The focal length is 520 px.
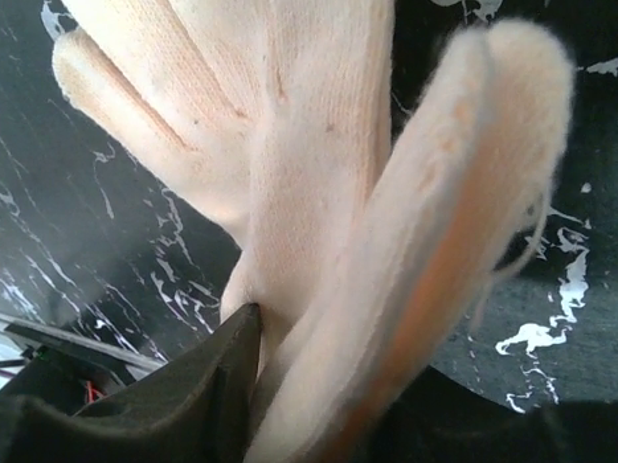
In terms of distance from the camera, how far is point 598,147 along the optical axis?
10.2 centimetres

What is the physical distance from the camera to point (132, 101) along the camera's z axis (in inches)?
5.67

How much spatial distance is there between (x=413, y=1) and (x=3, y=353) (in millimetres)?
692

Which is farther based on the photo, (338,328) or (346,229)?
(346,229)

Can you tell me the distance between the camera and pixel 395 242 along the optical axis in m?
0.083

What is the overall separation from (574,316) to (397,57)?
0.261ft

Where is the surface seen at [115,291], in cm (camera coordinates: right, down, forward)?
(-11.1, 3.5, 29.7)

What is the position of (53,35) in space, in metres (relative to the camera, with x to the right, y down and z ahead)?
(-0.084, -0.065, 0.172)

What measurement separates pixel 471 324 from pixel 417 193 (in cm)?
8.7

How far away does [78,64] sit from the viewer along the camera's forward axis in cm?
14.4

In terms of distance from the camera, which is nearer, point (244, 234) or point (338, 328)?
point (338, 328)

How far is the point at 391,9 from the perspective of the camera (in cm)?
9.3

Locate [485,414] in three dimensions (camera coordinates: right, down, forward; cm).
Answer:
(2.4, 2.5, 7.0)

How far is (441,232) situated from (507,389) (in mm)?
107

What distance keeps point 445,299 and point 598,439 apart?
0.186 feet

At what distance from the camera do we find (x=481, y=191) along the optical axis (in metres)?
0.083

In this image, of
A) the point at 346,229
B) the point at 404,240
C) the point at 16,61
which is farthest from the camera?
the point at 16,61

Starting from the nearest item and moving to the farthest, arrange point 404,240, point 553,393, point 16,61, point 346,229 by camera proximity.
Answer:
point 404,240
point 346,229
point 553,393
point 16,61

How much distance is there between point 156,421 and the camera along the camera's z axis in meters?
0.062

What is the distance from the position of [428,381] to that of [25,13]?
0.569 feet

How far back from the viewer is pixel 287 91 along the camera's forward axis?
0.357 feet

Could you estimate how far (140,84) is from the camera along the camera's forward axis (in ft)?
0.448

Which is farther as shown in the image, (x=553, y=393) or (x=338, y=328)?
(x=553, y=393)
